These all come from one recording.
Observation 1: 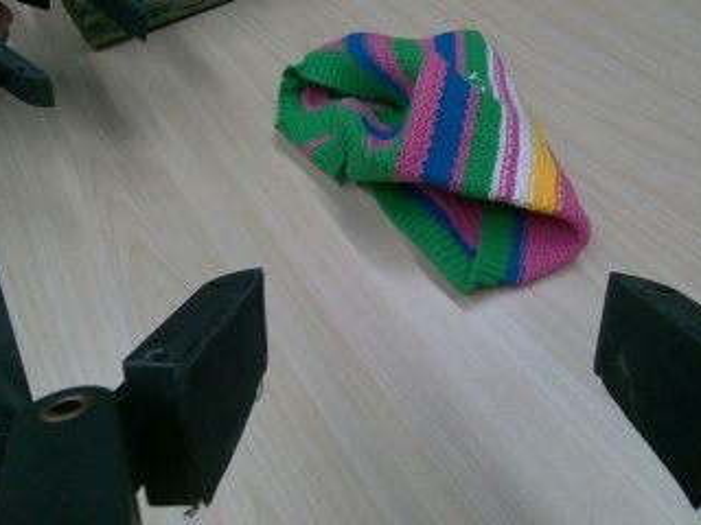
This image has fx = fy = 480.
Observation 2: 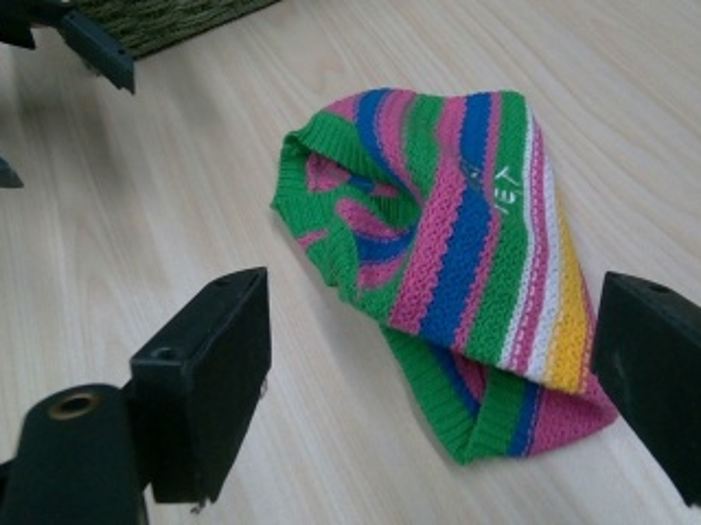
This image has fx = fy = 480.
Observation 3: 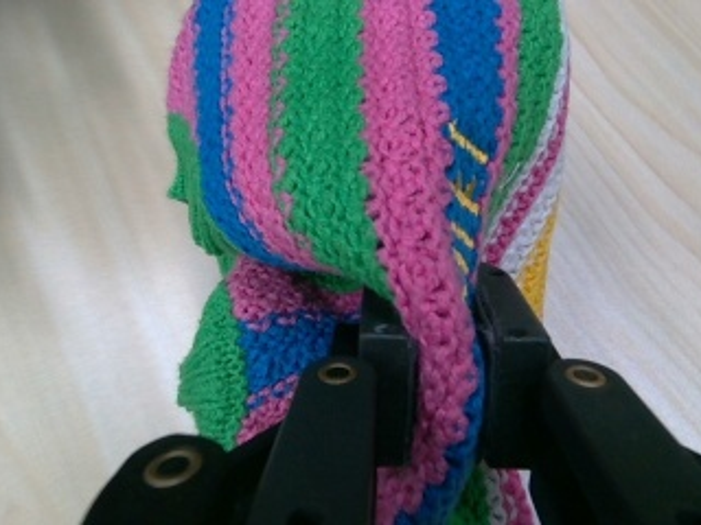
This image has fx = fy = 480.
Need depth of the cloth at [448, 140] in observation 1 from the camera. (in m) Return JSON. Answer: {"result_m": 0.226}
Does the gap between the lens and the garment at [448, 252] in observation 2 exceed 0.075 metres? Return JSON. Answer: {"result": true}
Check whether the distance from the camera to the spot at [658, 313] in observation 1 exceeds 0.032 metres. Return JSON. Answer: {"result": true}
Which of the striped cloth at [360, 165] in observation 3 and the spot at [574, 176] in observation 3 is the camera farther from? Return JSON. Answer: {"result": "spot at [574, 176] in observation 3"}
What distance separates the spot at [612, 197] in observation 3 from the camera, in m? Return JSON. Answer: {"result_m": 0.188}
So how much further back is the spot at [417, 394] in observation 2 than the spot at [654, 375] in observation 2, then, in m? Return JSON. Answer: {"result_m": 0.131}
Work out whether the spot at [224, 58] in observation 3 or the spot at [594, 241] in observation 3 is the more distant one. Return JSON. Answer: {"result": "spot at [594, 241] in observation 3"}
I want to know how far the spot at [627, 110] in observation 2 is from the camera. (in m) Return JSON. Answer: {"result_m": 0.265}
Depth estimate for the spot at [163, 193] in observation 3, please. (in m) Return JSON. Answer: {"result_m": 0.215}
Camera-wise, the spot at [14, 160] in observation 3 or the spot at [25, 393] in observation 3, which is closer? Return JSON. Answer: {"result": "spot at [25, 393] in observation 3"}
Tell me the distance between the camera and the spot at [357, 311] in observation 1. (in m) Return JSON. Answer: {"result_m": 0.234}
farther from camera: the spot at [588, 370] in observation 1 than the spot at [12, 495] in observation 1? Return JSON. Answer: {"result": true}
